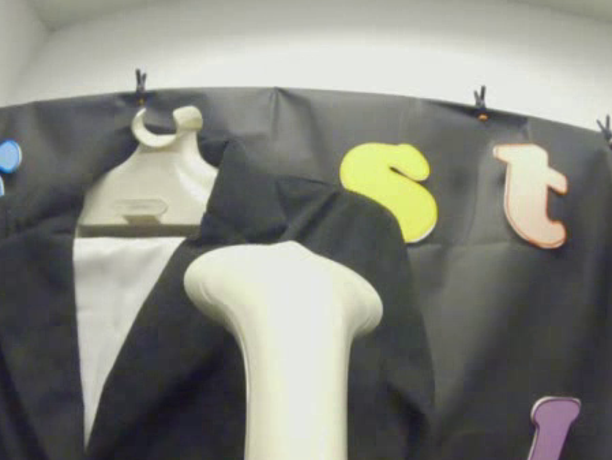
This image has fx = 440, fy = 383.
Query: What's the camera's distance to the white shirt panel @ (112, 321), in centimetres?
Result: 24.4 centimetres
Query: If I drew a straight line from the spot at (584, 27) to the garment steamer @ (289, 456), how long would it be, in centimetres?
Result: 221.8 centimetres
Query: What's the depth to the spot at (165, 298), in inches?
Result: 9.6 inches
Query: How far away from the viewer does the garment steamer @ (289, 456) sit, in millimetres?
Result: 105 millimetres
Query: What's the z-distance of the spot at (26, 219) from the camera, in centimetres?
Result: 28.6 centimetres
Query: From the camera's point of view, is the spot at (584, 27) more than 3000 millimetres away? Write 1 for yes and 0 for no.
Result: 0
